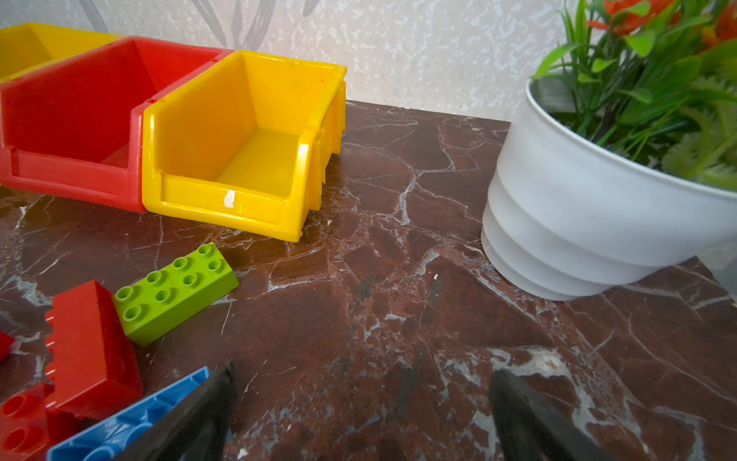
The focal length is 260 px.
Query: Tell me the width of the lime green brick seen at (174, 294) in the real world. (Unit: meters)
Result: 0.035 m
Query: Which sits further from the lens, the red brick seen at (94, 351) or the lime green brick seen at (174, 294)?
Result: The lime green brick
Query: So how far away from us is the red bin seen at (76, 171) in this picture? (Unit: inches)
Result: 7.8 in
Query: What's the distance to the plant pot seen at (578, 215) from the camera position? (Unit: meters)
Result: 0.139 m
